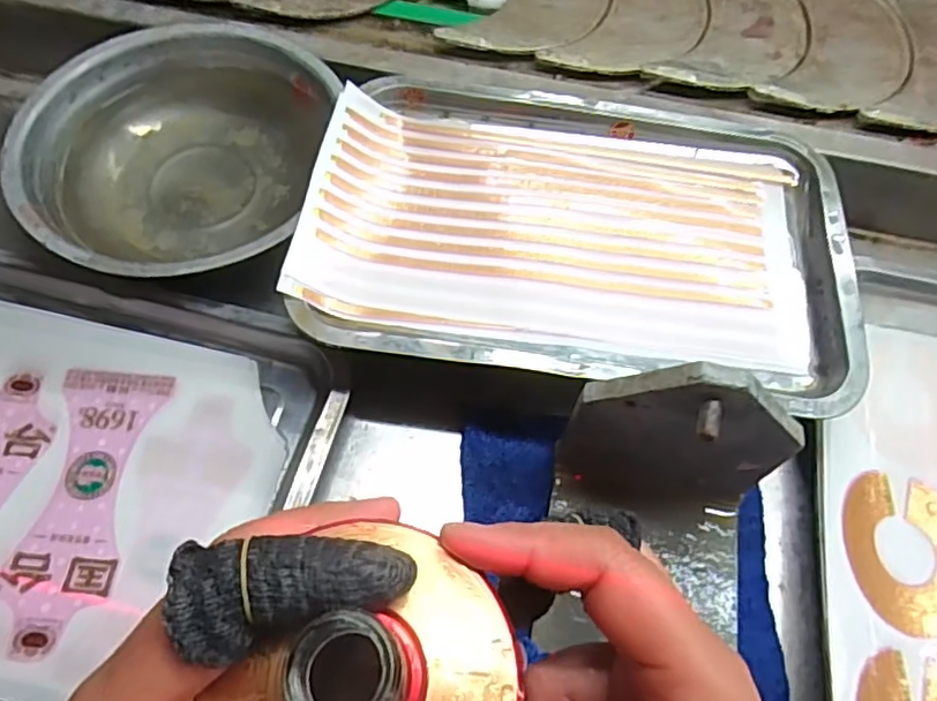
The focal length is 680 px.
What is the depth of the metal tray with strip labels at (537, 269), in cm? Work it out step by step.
Edge pixels: (301, 206), (858, 288)
Actual size ≈ 32.4 cm
Apparent size = √((858 - 301)² + (288 - 206)²) = 563 px
Distance = focal length · actual size / apparent size = 680 · 32.4 / 563 = 39.1 cm
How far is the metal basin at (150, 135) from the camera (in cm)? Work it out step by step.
Edge pixels: (0, 152), (318, 152)
Actual size ≈ 19.9 cm
Apparent size = 318 - 0 = 318 px
Distance = focal length · actual size / apparent size = 680 · 19.9 / 318 = 42.6 cm
